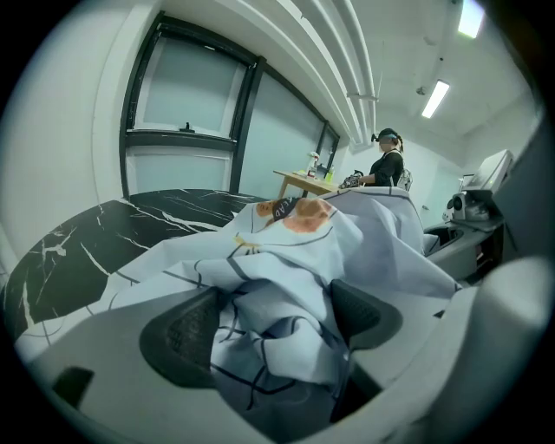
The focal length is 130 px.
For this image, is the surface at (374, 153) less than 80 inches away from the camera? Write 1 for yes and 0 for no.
0

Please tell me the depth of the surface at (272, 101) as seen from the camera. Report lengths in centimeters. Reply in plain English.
In camera coordinates, the surface at (272, 101) has a depth of 109.2 centimeters.

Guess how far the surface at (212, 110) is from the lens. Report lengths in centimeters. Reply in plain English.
The surface at (212, 110) lies at roughly 79.4 centimeters from the camera.

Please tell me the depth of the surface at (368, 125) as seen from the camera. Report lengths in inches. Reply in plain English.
The surface at (368, 125) is at a depth of 75.8 inches.

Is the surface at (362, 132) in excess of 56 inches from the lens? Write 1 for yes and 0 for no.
1

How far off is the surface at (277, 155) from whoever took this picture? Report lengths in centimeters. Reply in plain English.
Measured from the camera, the surface at (277, 155) is 153.8 centimeters away.

